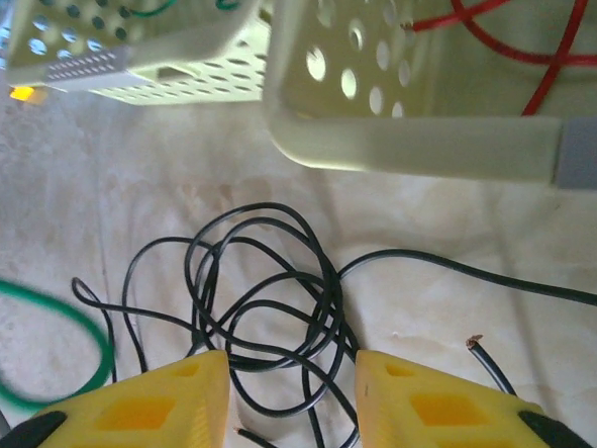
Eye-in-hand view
The surface at <475, 12> appears at a camera distance of 12.8 centimetres.
From the viewpoint of this photo, the surface at <541, 114> is 13.2 centimetres away.
The surface at <215, 80> has a depth from the camera of 18.2 centimetres.
Of the surface at <2, 204> and the surface at <106, 170>, the camera is farther from the surface at <2, 204>.
From the camera's viewpoint, the farther of the surface at <27, 263> and the surface at <44, 84> is the surface at <27, 263>.
In the real scene, the surface at <215, 80> and the surface at <475, 12> are separated by 11.0 centimetres, point to point.
